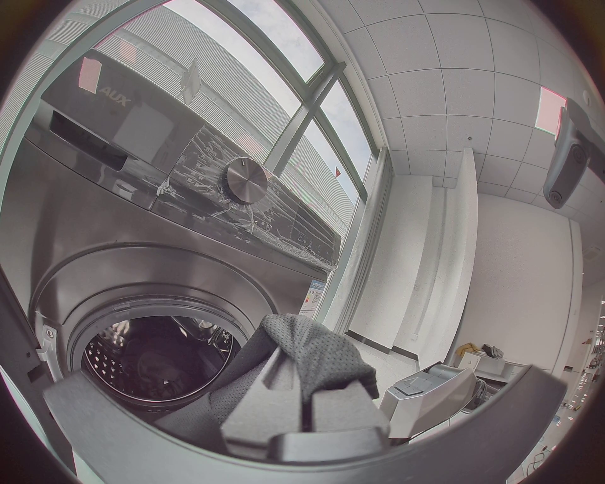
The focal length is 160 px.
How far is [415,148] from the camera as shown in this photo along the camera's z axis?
1856 mm

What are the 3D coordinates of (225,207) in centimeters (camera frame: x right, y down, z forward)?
(-8.9, -4.0, 17.7)

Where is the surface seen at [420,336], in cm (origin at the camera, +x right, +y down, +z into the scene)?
(173.2, 138.0, 184.7)

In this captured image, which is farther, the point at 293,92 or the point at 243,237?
the point at 293,92

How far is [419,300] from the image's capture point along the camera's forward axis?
2.016 metres

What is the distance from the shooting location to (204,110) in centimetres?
65.4

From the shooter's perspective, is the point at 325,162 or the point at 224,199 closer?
the point at 224,199

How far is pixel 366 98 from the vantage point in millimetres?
1498

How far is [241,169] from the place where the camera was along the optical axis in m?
0.180

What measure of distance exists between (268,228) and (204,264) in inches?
3.87

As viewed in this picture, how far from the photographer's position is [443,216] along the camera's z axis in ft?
7.004

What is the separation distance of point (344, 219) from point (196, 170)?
1.941 metres

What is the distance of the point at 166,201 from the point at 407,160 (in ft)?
9.780

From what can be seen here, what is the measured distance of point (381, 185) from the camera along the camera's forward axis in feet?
6.803

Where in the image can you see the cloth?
[314, 352]

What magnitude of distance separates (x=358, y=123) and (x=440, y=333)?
10.304ft

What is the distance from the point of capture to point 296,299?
0.319 meters

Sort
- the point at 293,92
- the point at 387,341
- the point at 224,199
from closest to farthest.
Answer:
the point at 224,199 → the point at 293,92 → the point at 387,341
